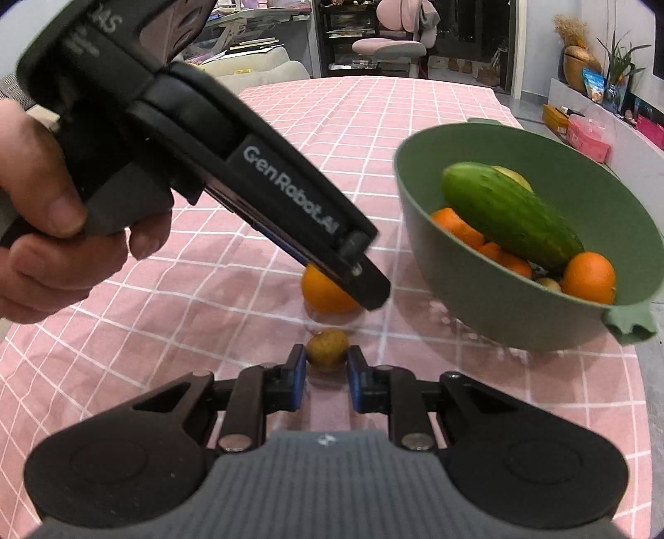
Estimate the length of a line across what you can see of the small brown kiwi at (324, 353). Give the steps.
Real size ≈ 2.0 cm
Edges: (318, 368), (334, 329)
Size in pixels = √((334 - 318)² + (368 - 329)²) = 42 px
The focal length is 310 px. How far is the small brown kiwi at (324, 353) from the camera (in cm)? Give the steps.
Depth = focal length × real size / size in pixels = 310 × 2.0 / 42 = 14.8 cm
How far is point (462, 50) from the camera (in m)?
2.667
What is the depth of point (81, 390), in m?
0.171
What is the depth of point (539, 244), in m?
0.152
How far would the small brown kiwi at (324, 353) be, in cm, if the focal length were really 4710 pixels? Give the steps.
Depth = focal length × real size / size in pixels = 4710 × 2.0 / 42 = 224.3 cm
